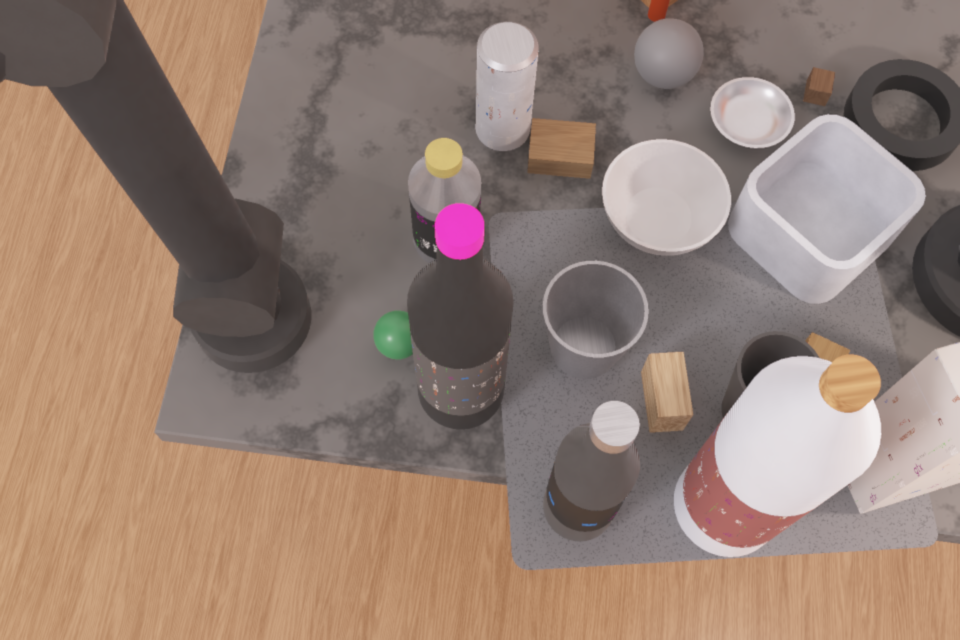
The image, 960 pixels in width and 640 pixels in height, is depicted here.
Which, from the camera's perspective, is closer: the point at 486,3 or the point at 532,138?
the point at 532,138

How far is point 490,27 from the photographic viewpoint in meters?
0.898

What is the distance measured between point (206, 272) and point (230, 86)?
4.739 ft

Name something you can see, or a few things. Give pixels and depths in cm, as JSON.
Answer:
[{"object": "can", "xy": [505, 85], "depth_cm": 90.2}, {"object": "bottle", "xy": [780, 452], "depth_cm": 63.5}]

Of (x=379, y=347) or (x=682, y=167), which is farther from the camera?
(x=682, y=167)

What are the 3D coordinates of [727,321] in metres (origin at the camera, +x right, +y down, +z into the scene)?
(0.224, 0.001, 0.937)

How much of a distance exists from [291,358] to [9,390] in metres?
1.156

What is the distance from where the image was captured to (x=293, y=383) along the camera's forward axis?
0.909 m

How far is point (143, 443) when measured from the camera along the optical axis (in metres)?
1.817

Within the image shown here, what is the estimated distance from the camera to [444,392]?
2.657ft

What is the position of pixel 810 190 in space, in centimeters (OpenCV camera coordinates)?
(31.6, -12.4, 98.9)

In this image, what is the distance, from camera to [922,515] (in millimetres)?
870

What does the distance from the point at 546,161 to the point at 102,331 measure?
120.6cm

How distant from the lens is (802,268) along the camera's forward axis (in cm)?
90.9

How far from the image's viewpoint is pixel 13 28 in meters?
0.495

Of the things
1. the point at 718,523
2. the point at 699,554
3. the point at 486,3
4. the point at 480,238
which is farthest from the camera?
the point at 486,3

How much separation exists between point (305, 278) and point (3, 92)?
57.79 inches

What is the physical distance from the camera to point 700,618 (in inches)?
67.47
